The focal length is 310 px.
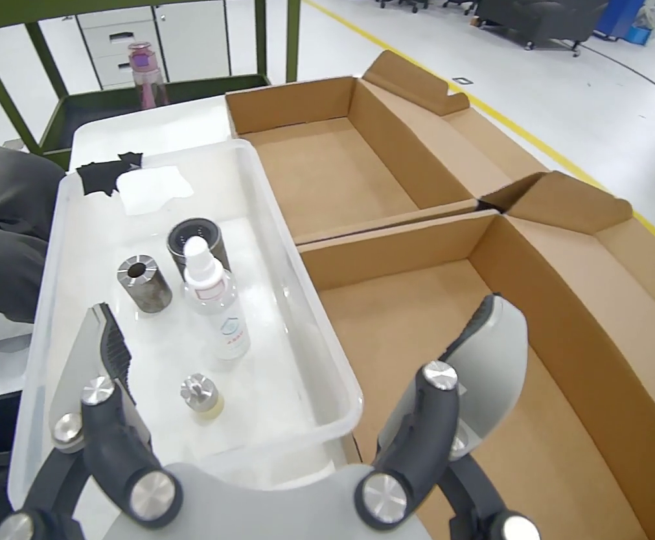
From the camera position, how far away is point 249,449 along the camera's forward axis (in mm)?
163

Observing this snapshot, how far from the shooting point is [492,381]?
8.6 cm

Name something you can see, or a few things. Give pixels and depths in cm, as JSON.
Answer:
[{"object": "fitting", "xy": [200, 395], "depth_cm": 22.7}, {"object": "bottle", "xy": [219, 308], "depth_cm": 21.5}]

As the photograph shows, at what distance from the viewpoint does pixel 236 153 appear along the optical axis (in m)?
0.33

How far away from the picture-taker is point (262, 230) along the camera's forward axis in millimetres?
358

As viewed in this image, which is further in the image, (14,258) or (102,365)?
(14,258)

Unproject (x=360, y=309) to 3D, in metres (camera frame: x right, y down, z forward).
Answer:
(0.033, 0.042, 0.327)

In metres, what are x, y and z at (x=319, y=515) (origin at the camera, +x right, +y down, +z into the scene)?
(-0.001, 0.045, 0.054)

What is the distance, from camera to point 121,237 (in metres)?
0.35

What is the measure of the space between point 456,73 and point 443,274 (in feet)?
8.72

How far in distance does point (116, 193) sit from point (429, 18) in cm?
433.3

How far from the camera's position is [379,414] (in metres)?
0.27

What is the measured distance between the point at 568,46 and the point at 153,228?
15.053ft

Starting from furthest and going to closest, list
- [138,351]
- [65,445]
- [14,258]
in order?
[14,258] > [138,351] > [65,445]

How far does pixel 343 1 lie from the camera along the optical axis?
12.127 feet

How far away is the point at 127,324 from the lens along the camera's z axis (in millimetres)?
294

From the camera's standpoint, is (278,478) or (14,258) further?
(14,258)

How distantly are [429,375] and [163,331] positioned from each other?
0.29m
